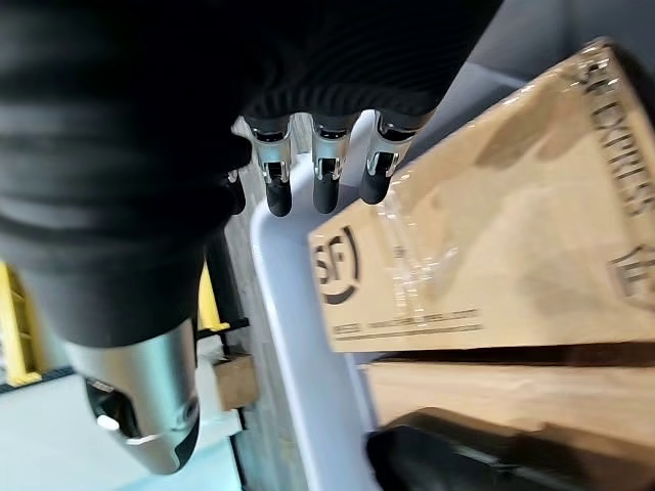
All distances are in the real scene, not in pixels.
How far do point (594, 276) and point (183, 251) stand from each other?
7.69 inches

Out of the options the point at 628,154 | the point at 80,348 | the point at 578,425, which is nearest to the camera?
the point at 80,348

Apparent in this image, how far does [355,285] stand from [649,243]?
193mm

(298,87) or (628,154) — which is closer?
(298,87)

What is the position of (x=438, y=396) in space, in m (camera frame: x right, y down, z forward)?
(0.108, 0.116, 0.278)

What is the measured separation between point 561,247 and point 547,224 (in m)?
0.014

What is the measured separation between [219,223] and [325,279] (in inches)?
10.60

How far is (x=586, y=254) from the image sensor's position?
0.537ft

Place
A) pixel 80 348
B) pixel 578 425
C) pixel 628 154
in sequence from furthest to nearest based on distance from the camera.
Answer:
pixel 578 425 → pixel 628 154 → pixel 80 348

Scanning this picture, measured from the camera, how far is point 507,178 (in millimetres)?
187

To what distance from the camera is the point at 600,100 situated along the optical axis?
150mm

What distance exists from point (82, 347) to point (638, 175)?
0.708ft

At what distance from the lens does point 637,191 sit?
0.145 meters

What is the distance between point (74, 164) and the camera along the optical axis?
0.151ft

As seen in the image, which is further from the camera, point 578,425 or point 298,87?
point 578,425

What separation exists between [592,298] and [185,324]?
195 millimetres

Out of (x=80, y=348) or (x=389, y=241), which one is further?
(x=389, y=241)

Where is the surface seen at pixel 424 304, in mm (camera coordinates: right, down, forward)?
(85, 33, 246)

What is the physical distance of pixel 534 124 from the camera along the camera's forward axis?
0.172 meters

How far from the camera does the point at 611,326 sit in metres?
0.161

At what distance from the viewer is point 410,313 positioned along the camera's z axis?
10.13 inches

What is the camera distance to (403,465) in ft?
1.005

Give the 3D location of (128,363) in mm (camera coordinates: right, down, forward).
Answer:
(-39, 22, 69)
